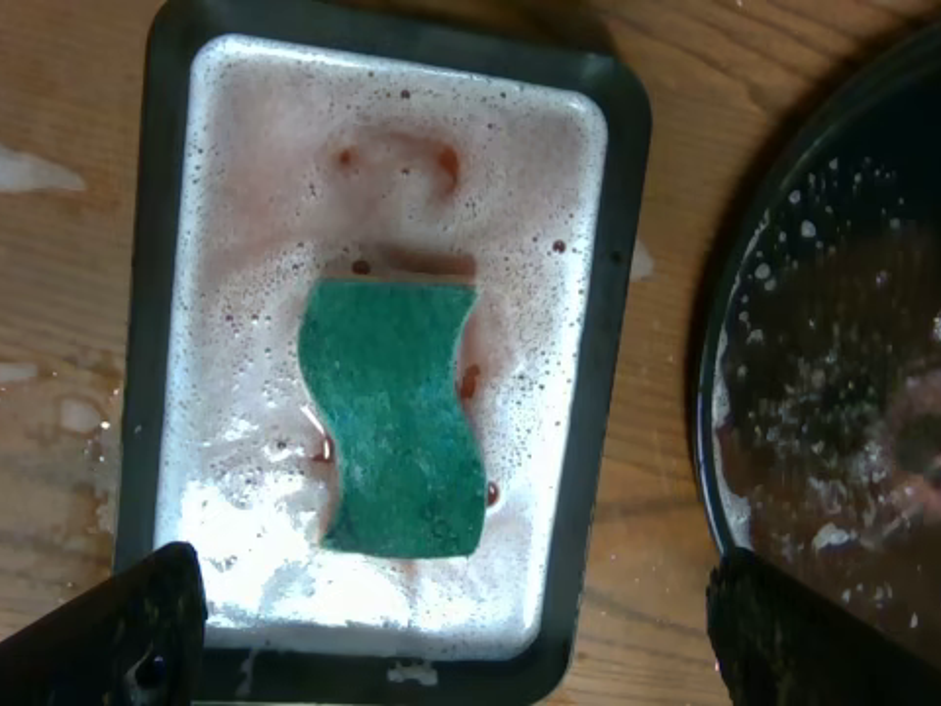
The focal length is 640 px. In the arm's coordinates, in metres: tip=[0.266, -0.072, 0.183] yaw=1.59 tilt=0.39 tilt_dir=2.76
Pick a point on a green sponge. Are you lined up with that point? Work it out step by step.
Green sponge: at (381, 326)
Where the gripper would land: (392, 398)
Error right in the image: about -0.004 m
Error up in the image: about 0.029 m
Image right, in the arm's axes = (cos(yaw), sin(yaw)) = (cos(1.59), sin(1.59)) = (-0.019, 1.000)
Image up, in the arm's axes = (-sin(yaw), cos(yaw)) = (-1.000, -0.019)
Move = error right * image right + error up * image up = -0.004 * (-0.019, 1.000) + 0.029 * (-1.000, -0.019) = (-0.029, -0.005) m
Goal = tip + move = (0.266, -0.072) + (-0.029, -0.005) = (0.237, -0.077) m
Distance to move = sqrt((-0.029)^2 + (-0.005)^2) = 0.029 m
Lined up (within 0.02 m)? 0.029 >= 0.02, so no
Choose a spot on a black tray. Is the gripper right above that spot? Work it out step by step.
Black tray: at (293, 677)
Where the gripper would land: (392, 398)
Error right in the image: about -0.041 m
Error up in the image: about -0.123 m
Image right, in the arm's axes = (cos(yaw), sin(yaw)) = (cos(1.59), sin(1.59)) = (-0.019, 1.000)
Image up, in the arm's axes = (-sin(yaw), cos(yaw)) = (-1.000, -0.019)
Move = error right * image right + error up * image up = -0.041 * (-0.019, 1.000) + (-0.123) * (-1.000, -0.019) = (0.124, -0.039) m
Goal = tip + move = (0.266, -0.072) + (0.124, -0.039) = (0.390, -0.111) m
Distance to move = sqrt(0.124^2 + (-0.039)^2) = 0.130 m
Lined up (within 0.02 m)? 0.130 >= 0.02, so no
